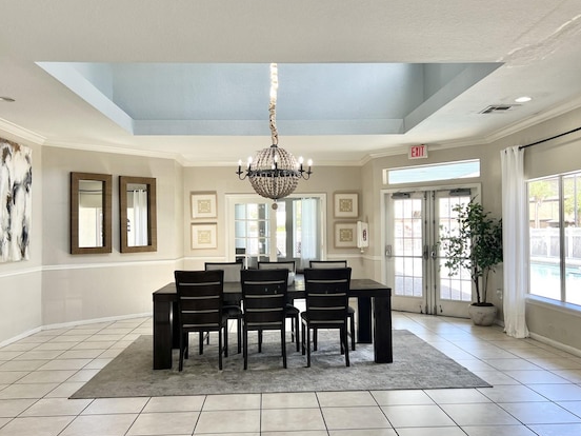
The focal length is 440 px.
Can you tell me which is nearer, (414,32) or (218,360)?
(414,32)

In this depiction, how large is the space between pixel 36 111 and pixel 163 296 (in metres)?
2.47

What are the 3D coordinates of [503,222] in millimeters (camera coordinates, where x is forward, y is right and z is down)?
(5694, 2721, 63)

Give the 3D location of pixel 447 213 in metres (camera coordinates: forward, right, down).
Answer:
(6.85, 2.42, -0.07)

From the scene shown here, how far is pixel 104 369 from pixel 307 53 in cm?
347

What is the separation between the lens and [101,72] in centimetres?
578

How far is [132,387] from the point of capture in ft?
12.4

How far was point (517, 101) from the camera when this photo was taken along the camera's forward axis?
4613 mm

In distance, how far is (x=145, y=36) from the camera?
305 centimetres

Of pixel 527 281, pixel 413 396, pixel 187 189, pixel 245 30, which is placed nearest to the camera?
pixel 245 30

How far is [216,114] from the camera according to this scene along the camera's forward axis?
6.40 meters

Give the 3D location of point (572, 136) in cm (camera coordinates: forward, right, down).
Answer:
(465, 292, -84)

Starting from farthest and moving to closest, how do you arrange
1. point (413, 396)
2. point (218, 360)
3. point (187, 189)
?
point (187, 189) → point (218, 360) → point (413, 396)

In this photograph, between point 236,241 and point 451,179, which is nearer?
point 451,179

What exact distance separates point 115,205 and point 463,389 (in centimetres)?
543

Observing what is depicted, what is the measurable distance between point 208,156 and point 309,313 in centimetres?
432

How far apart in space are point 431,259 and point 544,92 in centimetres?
327

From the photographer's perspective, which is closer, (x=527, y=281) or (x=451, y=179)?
(x=527, y=281)

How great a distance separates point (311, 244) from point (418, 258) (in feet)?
18.6

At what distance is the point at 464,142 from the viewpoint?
661 cm

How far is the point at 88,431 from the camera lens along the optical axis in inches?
116

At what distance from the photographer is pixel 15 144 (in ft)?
17.9

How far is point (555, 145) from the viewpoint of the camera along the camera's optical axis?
493 cm
